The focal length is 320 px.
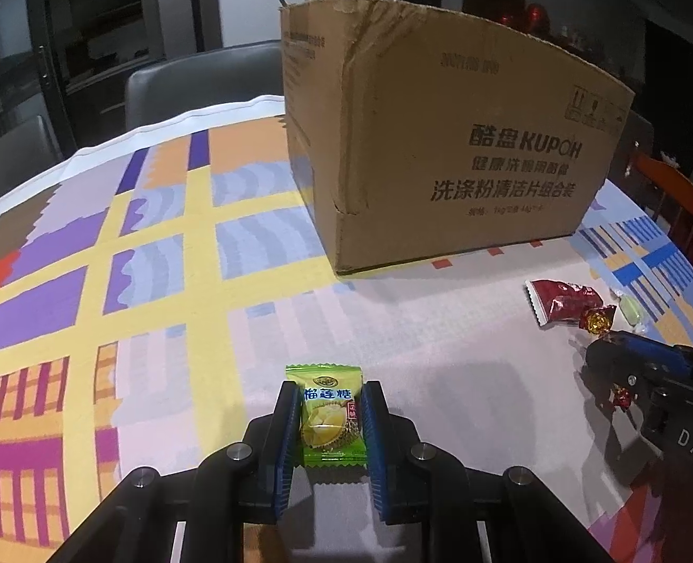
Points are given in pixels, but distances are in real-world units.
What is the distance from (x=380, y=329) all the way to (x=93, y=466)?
0.559 feet

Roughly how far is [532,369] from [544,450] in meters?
0.047

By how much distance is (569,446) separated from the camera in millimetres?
123

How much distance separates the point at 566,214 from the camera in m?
0.219

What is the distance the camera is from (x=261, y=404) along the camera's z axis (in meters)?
0.138

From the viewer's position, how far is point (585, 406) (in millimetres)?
138

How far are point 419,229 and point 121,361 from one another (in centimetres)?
18.9

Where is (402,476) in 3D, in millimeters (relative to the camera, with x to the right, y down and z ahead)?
(14, 46, 67)

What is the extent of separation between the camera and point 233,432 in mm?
128

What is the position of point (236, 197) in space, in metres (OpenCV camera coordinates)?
(-0.092, -0.073, 0.258)

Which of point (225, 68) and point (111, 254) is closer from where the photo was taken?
point (111, 254)

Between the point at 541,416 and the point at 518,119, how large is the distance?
15.7 centimetres

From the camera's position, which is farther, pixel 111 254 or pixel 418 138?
pixel 111 254

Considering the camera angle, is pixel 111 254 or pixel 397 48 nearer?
pixel 397 48

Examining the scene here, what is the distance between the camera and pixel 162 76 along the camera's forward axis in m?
0.433

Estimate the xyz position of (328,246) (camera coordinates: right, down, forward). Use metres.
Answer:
(-0.011, -0.021, 0.194)

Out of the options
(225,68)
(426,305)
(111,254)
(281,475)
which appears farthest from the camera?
(225,68)

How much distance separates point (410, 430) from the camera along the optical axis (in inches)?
3.37

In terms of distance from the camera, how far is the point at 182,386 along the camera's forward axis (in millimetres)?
141

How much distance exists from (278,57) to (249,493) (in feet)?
2.180

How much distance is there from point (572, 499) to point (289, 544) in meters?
0.136

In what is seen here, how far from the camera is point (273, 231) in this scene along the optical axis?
8.84 inches

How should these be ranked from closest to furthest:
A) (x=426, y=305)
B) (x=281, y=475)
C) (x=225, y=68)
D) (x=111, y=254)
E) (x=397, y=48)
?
(x=281, y=475)
(x=397, y=48)
(x=426, y=305)
(x=111, y=254)
(x=225, y=68)
